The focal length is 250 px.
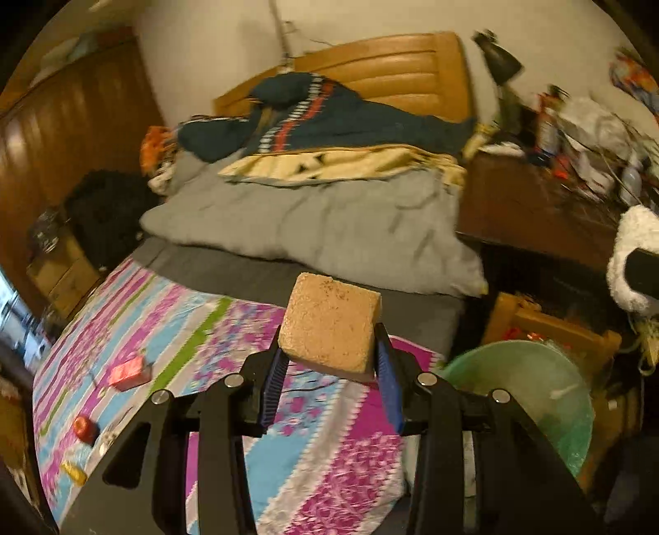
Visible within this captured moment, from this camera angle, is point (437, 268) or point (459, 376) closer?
point (459, 376)

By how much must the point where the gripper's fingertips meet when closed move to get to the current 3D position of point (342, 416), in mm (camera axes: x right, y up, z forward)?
(15, -161, 173)

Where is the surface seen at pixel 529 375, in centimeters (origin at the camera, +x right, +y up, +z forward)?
(29.3, -15.4, 26.4)

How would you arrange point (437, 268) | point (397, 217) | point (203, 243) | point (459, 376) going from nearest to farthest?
point (459, 376), point (437, 268), point (397, 217), point (203, 243)

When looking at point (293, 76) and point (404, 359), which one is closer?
point (404, 359)

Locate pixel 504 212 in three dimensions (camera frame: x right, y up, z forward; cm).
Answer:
(32.5, 11.3, 38.5)

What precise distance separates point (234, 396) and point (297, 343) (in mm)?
36

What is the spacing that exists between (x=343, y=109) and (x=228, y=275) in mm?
682

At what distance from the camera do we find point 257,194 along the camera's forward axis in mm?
748

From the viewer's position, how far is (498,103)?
0.625m

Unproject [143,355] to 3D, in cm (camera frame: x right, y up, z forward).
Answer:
(-44.2, -19.6, 44.5)

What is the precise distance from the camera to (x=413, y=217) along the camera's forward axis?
44.1 cm

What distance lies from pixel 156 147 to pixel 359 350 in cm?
205.3

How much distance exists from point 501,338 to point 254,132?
121.5 cm

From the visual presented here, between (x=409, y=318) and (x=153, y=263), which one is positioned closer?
(x=409, y=318)

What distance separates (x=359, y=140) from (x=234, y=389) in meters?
0.726

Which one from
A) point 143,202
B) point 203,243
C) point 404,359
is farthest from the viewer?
point 143,202

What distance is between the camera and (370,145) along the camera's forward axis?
640 mm

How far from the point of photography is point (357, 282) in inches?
19.39

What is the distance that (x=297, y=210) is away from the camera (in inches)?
23.13

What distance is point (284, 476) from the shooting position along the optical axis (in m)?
0.249

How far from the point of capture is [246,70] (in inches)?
41.72

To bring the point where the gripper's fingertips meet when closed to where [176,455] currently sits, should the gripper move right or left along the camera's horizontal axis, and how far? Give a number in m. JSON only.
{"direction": "left", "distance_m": 0.046}

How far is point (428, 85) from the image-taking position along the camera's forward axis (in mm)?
742

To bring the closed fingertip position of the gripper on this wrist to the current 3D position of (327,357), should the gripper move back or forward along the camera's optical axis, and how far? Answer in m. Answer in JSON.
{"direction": "back", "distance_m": 0.035}

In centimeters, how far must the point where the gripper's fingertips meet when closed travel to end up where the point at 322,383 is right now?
25.5

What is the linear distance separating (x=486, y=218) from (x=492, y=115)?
29.71 inches
